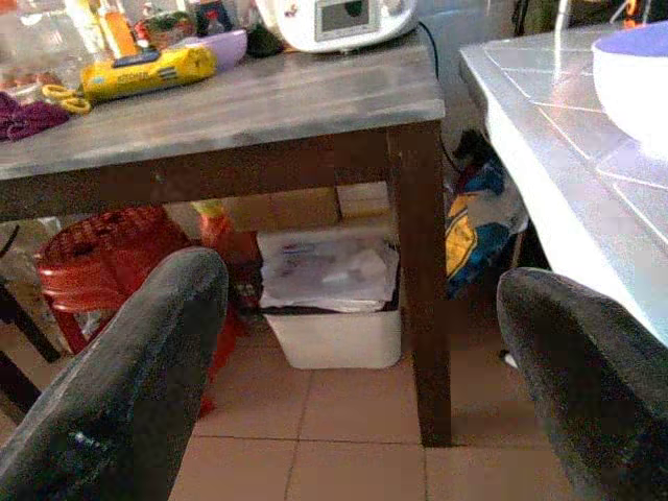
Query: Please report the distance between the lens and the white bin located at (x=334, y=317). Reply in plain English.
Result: It's 92.6 cm away.
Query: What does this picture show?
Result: Two dark gripper fingers are in front of a wooden table with items on top, with a white bin and red plastic seating on the tiled floor below and another counter to the right.
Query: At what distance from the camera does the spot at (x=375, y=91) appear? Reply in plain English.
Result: Its depth is about 51.6 cm.
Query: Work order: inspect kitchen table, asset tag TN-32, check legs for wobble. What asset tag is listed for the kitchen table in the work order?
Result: TN-32
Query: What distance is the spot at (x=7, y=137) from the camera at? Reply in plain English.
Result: Approximately 69.2 cm.
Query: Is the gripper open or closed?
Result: The gripper is open.
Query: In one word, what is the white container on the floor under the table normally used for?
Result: Trash
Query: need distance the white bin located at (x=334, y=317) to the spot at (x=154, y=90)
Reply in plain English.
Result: About 59.1 cm, straight-line.
